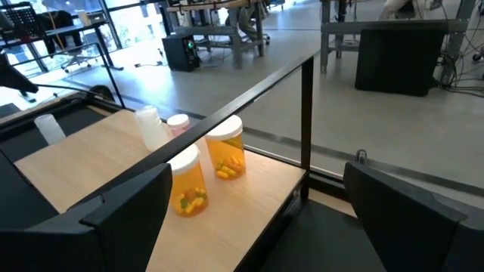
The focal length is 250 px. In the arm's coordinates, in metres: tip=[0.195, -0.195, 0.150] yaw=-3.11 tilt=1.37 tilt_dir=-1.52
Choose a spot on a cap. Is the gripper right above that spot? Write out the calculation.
Cap: pixel (228, 129)
Going straight down, the gripper lands: below the picture
Gap right in the picture: about -0.030 m
Gap up in the picture: about 0.143 m
Picture right, in the arm's axes = (cos(yaw), sin(yaw)) = (cos(-3.11), sin(-3.11)) = (-1.000, -0.032)
Picture up, in the arm's axes = (-sin(yaw), cos(yaw)) = (0.032, -1.000)
Move = gap right * picture right + gap up * picture up = -0.030 * (-1.000, -0.032) + 0.143 * (0.032, -1.000) = (0.035, -0.142) m
Goal = tip + move = (0.195, -0.195) + (0.035, -0.142) = (0.230, -0.337) m
Distance to move = sqrt(0.035^2 + (-0.142)^2) = 0.146 m
Lined up (within 0.02 m)? 0.146 >= 0.02, so no
